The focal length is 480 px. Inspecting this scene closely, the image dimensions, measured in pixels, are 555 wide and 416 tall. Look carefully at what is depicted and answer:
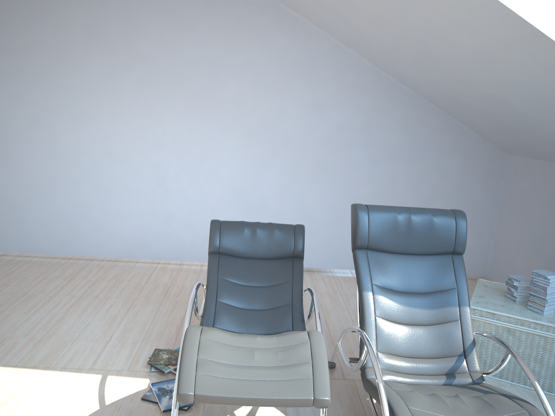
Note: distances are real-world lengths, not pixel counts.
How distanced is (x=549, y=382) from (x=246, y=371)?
8.02 feet

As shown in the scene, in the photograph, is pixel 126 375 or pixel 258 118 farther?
pixel 258 118

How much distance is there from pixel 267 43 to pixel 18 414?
3.99m

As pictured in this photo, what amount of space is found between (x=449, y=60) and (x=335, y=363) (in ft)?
7.94

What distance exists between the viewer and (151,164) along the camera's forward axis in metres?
5.30

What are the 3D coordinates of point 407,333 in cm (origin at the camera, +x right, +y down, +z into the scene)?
(77, 75, 286)

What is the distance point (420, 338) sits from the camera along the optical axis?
2.86 metres

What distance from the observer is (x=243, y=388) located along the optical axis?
198 cm

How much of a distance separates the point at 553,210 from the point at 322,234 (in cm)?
233

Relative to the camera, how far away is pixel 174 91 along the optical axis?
516 centimetres

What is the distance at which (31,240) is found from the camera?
5.42m

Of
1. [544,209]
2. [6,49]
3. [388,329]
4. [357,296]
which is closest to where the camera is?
[388,329]

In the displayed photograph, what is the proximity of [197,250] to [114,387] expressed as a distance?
252cm

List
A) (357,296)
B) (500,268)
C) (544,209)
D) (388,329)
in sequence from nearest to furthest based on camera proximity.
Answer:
(388,329) < (357,296) < (544,209) < (500,268)

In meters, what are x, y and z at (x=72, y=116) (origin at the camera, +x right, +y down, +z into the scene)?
(-2.21, -0.98, 5.17)

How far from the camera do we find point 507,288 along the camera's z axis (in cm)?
376

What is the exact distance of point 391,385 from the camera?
248 centimetres

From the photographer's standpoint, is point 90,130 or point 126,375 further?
point 90,130

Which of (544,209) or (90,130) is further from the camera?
(90,130)

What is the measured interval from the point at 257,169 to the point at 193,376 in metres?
3.54

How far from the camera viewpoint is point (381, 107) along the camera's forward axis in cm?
528

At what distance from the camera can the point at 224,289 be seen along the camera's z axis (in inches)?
132

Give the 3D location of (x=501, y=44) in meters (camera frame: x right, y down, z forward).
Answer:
(1.30, -0.95, 2.79)
